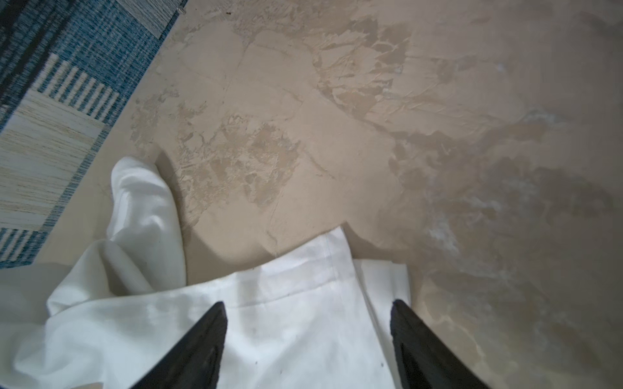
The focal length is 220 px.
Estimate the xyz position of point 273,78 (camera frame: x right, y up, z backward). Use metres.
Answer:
(-0.044, 0.136, -0.278)

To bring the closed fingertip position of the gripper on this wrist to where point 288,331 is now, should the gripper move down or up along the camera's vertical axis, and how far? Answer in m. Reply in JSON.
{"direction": "down", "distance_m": 0.054}

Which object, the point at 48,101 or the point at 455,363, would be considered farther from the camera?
the point at 48,101

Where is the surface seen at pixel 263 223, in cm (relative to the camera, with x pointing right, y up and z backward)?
(-4.5, -3.0, -22.5)

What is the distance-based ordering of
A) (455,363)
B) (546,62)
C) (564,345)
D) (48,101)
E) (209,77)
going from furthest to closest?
(48,101) > (209,77) > (546,62) > (564,345) > (455,363)

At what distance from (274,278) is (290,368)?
0.063m

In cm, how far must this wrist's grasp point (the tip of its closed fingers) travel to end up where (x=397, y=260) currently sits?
10.0

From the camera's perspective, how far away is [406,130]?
0.190 metres

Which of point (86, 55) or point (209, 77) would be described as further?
point (86, 55)

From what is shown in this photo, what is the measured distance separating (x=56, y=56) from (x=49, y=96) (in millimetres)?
68

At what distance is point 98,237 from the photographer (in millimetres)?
346

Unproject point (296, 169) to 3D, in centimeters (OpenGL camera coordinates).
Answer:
(-1.2, 2.2, -22.6)

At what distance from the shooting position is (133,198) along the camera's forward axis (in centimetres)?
27.1

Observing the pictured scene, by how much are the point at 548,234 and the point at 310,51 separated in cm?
26.7

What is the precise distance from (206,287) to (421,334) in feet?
0.598

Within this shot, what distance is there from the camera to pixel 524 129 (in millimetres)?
155

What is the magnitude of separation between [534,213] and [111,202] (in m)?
0.516

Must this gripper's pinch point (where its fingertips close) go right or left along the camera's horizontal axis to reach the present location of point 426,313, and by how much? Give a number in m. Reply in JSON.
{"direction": "right", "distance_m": 0.083}

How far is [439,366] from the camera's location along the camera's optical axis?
0.062 metres

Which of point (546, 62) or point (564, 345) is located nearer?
point (564, 345)

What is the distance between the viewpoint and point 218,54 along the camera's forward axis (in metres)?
0.346

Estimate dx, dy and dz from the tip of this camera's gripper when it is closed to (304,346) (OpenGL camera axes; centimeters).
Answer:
(-0.1, -6.1, -7.5)

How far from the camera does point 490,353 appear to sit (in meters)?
0.132

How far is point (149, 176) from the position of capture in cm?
29.0

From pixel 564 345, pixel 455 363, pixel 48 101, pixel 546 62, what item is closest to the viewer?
pixel 455 363

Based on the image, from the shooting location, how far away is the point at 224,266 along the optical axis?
0.230m

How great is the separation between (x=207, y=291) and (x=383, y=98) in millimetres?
232
